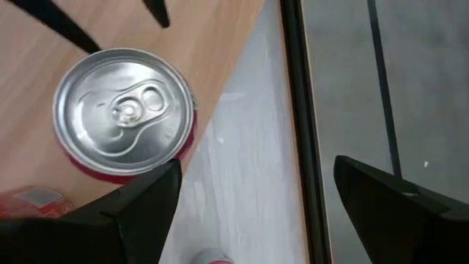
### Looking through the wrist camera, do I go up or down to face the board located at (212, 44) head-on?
Looks like up.

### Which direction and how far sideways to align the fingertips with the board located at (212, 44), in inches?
Should be 1.3 inches left.

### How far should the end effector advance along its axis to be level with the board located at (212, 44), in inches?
Looks like 6.5 inches.

